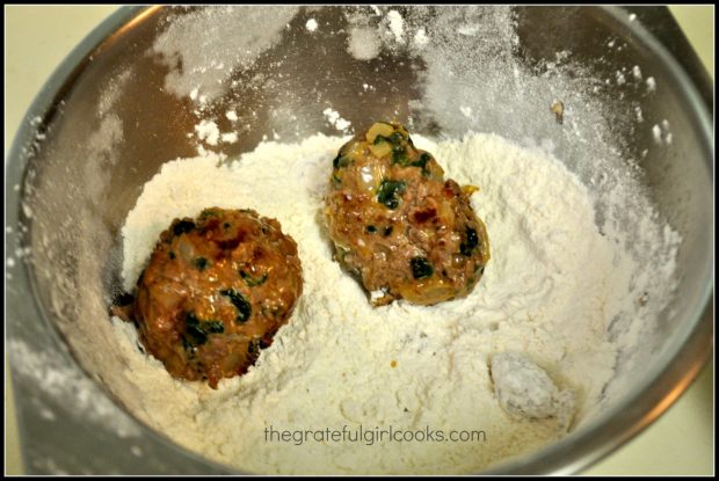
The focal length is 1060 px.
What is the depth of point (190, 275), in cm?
27.3
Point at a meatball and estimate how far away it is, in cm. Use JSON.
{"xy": [401, 221], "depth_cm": 28.2}
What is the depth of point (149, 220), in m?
0.308
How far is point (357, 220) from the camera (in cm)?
28.3
